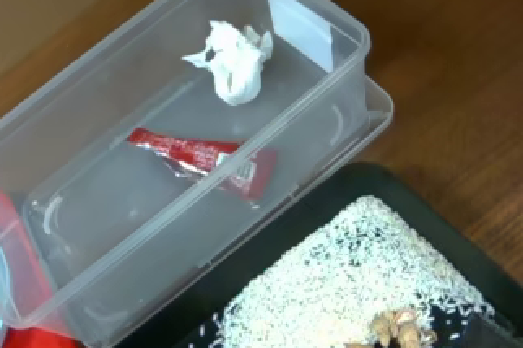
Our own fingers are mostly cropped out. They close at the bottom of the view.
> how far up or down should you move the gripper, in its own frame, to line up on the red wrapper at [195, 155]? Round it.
13 cm down.
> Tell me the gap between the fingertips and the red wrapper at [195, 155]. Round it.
36 cm.
